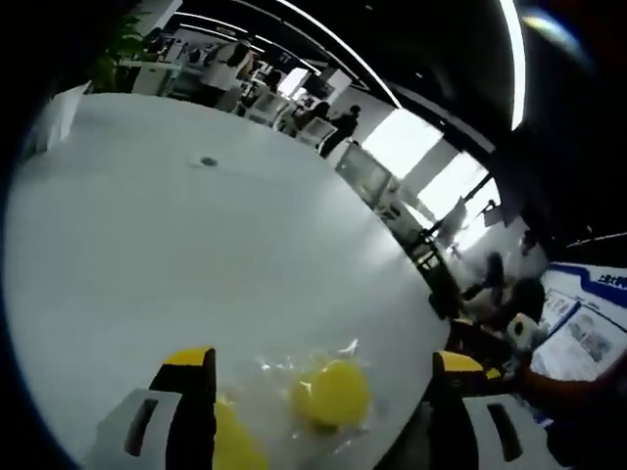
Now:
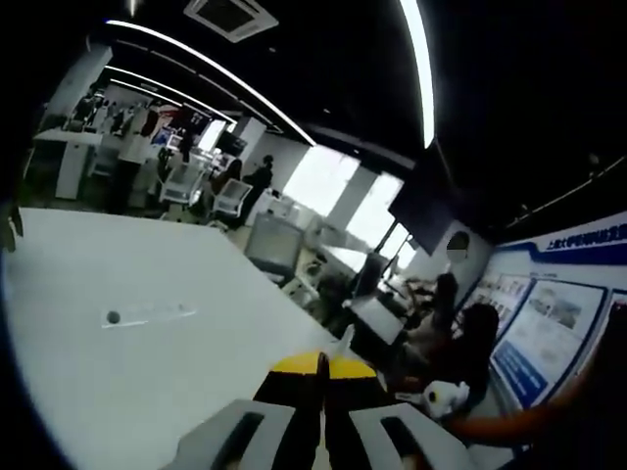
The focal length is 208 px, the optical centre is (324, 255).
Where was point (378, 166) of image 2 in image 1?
[460, 143]
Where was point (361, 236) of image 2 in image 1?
[430, 208]
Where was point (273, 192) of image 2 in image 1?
[354, 142]
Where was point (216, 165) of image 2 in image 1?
[300, 105]
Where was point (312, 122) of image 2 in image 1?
[400, 85]
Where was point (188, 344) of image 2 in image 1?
[289, 207]
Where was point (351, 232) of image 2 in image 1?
[422, 201]
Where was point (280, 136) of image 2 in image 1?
[365, 93]
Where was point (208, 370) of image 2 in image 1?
[307, 235]
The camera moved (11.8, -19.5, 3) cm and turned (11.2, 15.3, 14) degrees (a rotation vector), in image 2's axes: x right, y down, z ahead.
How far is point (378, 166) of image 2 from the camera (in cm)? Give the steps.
Same point in image 1: (460, 143)
Lens distortion: too large to triangulate
Depth by eye ≈ 467.3 cm
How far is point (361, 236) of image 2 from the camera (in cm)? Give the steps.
Same point in image 1: (430, 208)
Lens distortion: too large to triangulate
Depth by eye ≈ 478.0 cm
